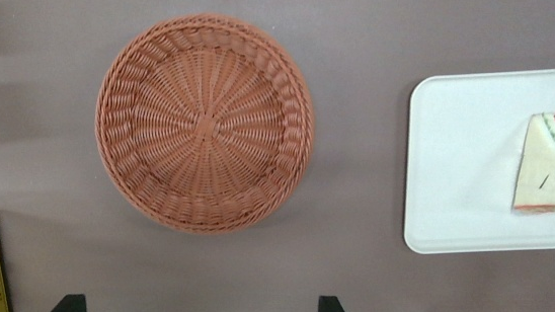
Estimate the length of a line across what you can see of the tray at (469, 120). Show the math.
Actual span ≈ 26.5 cm
Opposite edges: (480, 74), (480, 250)
Span in the image = 250 − 74 = 176 px
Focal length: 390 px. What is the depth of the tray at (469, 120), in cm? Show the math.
Distance = focal length × actual span / span in the image = 390 × 26.5 / 176 = 58.7 cm
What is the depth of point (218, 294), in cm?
64.4
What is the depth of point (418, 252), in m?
0.61
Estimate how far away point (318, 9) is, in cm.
53.3
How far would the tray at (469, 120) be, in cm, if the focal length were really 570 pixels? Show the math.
Distance = focal length × actual span / span in the image = 570 × 26.5 / 176 = 85.8 cm
